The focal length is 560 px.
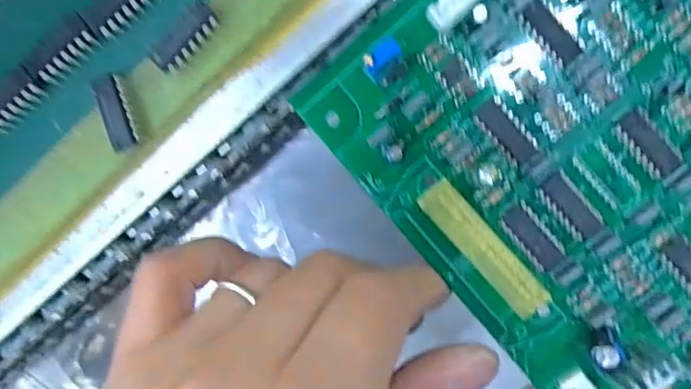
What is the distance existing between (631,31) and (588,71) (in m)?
0.014

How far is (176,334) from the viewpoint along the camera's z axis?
13.4 cm

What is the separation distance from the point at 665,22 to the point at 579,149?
0.124ft

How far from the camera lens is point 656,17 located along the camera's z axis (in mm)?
146

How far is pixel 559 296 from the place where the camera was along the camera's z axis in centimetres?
15.3

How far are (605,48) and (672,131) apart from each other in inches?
1.09

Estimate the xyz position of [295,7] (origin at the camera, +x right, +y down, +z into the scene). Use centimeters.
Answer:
(-1.3, -4.6, 13.9)

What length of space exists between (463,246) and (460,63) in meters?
0.049

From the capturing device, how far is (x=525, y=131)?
0.150 metres

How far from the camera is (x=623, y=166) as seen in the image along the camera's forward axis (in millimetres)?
150

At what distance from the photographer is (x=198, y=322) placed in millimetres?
137

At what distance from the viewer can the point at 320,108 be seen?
15.2 centimetres

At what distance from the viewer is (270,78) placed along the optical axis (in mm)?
147

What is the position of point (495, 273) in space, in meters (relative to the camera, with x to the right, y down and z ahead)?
(0.040, 0.021, 0.154)

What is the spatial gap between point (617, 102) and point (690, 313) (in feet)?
0.193

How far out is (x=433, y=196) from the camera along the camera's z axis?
15.3 centimetres

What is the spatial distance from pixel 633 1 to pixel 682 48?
0.057 feet

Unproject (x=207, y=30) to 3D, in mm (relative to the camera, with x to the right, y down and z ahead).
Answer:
(-33, -40, 135)
